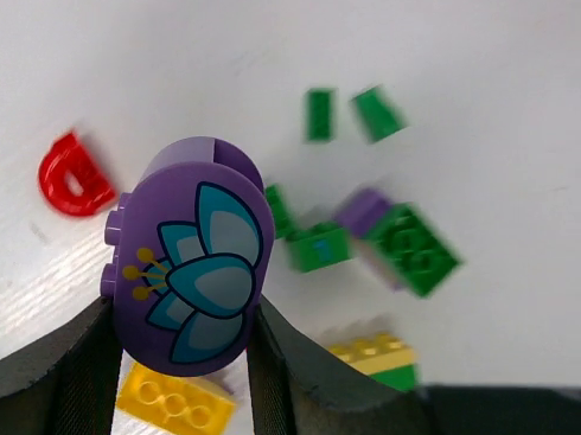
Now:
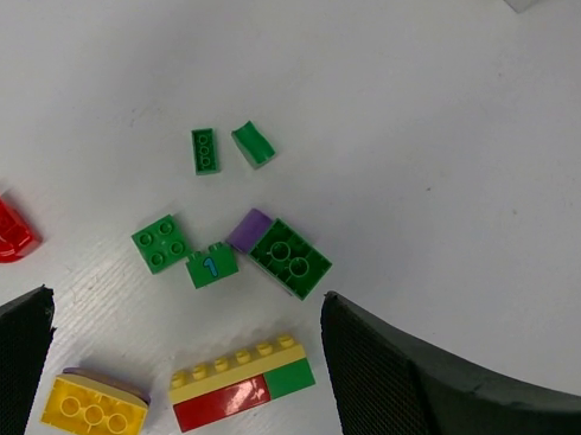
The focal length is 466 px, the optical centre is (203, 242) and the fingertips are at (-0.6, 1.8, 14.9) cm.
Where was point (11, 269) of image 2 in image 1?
[81, 226]
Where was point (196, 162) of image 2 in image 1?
[308, 127]
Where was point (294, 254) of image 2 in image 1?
[418, 246]
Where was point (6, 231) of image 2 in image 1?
[84, 183]
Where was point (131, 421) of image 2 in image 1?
[215, 416]
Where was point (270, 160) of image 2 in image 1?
[395, 134]
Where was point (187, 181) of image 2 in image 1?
[293, 146]
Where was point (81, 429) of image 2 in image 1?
[158, 419]
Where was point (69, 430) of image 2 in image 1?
[145, 419]
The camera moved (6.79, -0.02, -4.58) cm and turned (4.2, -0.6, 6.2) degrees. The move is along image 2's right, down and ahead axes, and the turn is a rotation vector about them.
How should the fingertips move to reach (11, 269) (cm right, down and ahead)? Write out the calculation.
Same point in image 1: (81, 226)
Lens distortion: small
Corrected for the turn = (81, 226) rotated by (-4.2, 0.6, -6.2) degrees = (87, 273)
Shift in x = 87 - 11 = 76 px
Pixels from centre = 87 - 203 = -116 px
Depth = (focal length × move right - pixels from centre × move ahead) / shift = (466 × 6.79 - (-116) × (-4.58)) / 76 = (3164.14 - 531.28) / 76 = 2632.86 / 76 = 34.6 cm
Right of the camera = (x - centre x) × depth / focal length = (11 - 203) × 34.6 / 466 = -14.3 cm
Down from the camera = (y - centre y) × depth / focal length = (269 - 242) × 34.6 / 466 = 2.0 cm
Offset = (right, down, depth) - fingertips = (-14.3, 2.0, 34.6) - (-0.6, 1.8, 14.9) = (-13.7, 0.2, 19.7) cm
Between the fingers? no
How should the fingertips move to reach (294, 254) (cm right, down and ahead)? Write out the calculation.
Same point in image 1: (418, 246)
Lens distortion: small
Corrected for the turn = (418, 246) rotated by (-4.2, 0.6, -6.2) degrees = (425, 257)
Shift in x = 425 - 294 = 131 px
Pixels from centre = 425 - 203 = 222 px
Depth = (focal length × move right - pixels from centre × move ahead) / shift = (466 × 6.79 - 222 × (-4.58)) / 131 = (3164.14 - (-1016.76)) / 131 = 4180.9 / 131 = 31.9 cm
Right of the camera = (x - centre x) × depth / focal length = (294 - 203) × 31.9 / 466 = 6.2 cm
Down from the camera = (y - centre y) × depth / focal length = (254 - 242) × 31.9 / 466 = 0.8 cm
Offset = (right, down, depth) - fingertips = (6.2, 0.8, 31.9) - (-0.6, 1.8, 14.9) = (6.8, -1.0, 17.0) cm
Between the fingers? no
